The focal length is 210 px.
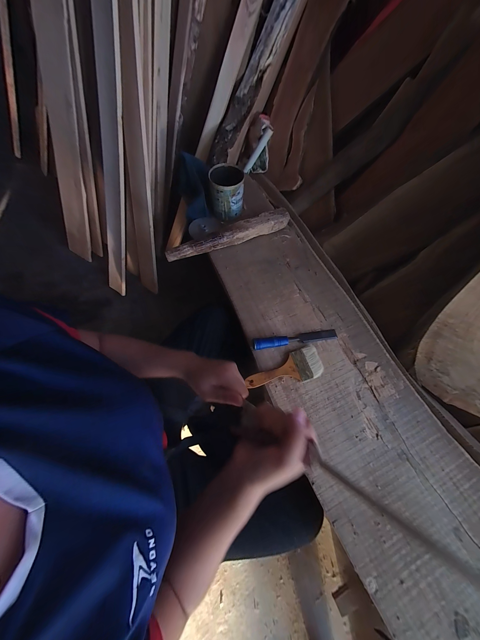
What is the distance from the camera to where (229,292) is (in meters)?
0.562

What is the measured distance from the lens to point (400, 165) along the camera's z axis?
52.9 cm

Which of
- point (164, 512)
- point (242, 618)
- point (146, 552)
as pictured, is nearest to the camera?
point (146, 552)

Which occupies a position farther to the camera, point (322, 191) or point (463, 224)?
point (322, 191)

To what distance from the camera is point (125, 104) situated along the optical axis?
56.1cm

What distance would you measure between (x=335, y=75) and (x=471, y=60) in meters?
0.354

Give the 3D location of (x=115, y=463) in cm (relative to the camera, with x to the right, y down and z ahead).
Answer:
(-12.8, 14.7, 21.2)

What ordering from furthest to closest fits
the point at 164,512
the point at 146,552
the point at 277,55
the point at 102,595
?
the point at 277,55
the point at 164,512
the point at 146,552
the point at 102,595

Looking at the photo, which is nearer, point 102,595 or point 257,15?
point 102,595

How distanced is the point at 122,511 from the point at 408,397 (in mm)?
571

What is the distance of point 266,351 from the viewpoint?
507 mm

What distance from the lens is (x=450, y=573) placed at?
0.357 metres

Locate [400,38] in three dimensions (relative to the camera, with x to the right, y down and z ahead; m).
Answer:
(0.443, -0.776, 0.568)

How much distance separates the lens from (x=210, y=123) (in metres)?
0.702

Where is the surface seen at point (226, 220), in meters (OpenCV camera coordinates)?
(-0.042, -0.316, 0.652)

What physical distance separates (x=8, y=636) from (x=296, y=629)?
761 mm

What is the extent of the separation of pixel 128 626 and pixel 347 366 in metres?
0.500

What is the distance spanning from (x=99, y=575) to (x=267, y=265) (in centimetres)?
59.7

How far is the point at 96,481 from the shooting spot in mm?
190

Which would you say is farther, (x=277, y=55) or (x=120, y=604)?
(x=277, y=55)

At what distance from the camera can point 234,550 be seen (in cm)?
43.3

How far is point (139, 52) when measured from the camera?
49.4 centimetres

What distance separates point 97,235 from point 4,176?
820 mm
